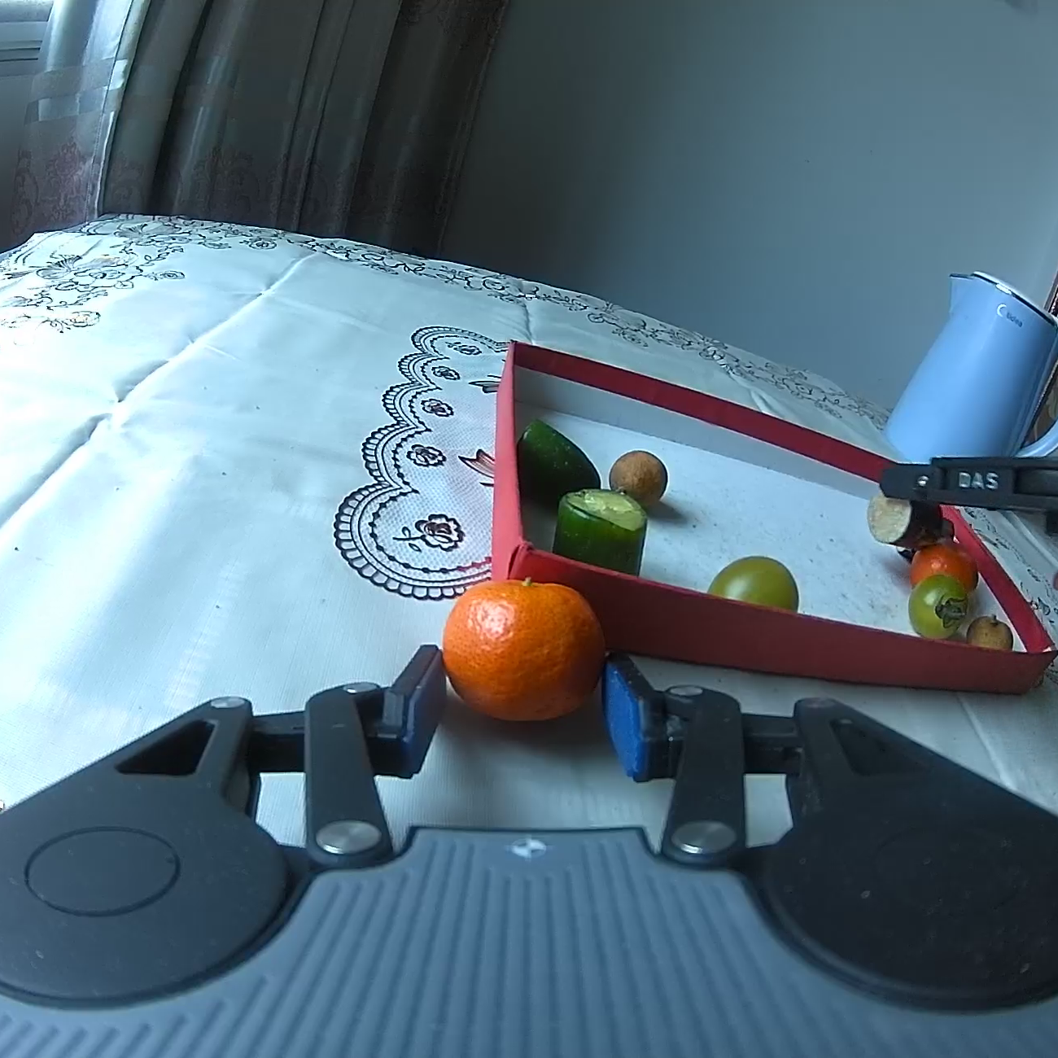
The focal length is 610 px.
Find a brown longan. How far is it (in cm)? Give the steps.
Location: (639, 477)
Edges: (615, 461), (665, 491)
Size in pixels = √((665 - 615)² + (491 - 461)²) = 58 px
Real size ≈ 2.6 cm
Depth = focal length × real size / size in pixels = 610 × 2.6 / 58 = 27.3 cm
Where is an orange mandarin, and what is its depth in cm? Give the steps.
Location: (525, 652)
Edges: (441, 650), (605, 650)
Size in pixels = 605 - 441 = 164 px
Real size ≈ 4.0 cm
Depth = focal length × real size / size in pixels = 610 × 4.0 / 164 = 14.9 cm
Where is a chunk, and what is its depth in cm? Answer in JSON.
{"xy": [897, 522], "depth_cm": 27.7}
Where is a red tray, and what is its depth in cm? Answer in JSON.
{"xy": [708, 631], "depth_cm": 18.9}
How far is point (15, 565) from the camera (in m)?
0.140
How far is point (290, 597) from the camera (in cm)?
17.5
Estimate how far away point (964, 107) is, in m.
0.748
